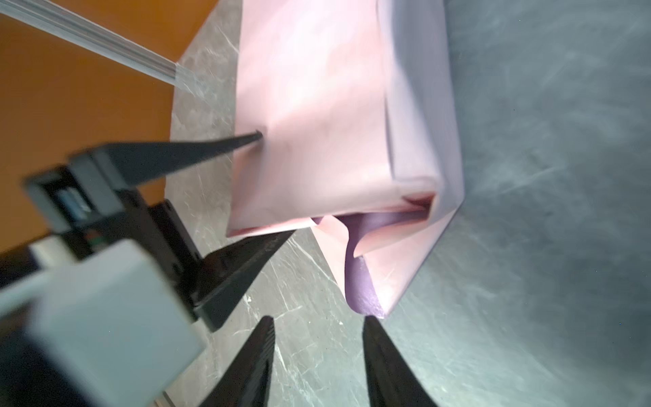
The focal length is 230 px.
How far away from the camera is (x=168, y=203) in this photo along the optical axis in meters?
0.16

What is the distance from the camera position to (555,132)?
114 millimetres

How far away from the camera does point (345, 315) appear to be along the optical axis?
0.601 ft

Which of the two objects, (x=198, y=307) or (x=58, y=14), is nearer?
(x=198, y=307)

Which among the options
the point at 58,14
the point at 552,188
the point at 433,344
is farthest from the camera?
the point at 58,14

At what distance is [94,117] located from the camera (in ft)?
1.70

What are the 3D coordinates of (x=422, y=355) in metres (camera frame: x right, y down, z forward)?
(0.065, 0.093, 0.143)

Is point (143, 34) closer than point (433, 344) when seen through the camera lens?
No

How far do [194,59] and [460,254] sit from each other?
616 millimetres

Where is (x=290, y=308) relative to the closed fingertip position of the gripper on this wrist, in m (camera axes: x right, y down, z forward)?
(-0.027, 0.053, 0.132)

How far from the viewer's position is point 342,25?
110mm

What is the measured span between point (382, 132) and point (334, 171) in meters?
0.03

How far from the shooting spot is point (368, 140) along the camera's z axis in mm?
95

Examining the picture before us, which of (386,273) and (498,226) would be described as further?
(386,273)

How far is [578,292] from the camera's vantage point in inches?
4.07

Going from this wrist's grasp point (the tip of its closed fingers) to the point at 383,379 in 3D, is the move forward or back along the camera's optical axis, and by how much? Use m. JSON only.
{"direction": "back", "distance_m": 0.027}

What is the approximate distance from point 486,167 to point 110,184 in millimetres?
193

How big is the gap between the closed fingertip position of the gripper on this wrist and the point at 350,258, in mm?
80

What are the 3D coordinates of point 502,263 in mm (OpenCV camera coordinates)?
(99, 33, 122)

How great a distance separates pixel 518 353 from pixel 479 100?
0.13 metres

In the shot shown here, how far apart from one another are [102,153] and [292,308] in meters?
0.19

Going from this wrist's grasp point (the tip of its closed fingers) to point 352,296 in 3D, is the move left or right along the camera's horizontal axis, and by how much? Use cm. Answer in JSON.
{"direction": "right", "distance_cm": 2.7}

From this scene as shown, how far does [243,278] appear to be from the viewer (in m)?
0.14

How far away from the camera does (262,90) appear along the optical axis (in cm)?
15.6

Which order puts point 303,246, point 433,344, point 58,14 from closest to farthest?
point 433,344, point 303,246, point 58,14

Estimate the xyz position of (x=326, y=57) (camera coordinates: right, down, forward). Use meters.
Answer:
(0.004, -0.066, 0.116)

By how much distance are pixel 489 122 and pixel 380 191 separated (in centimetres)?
9.4
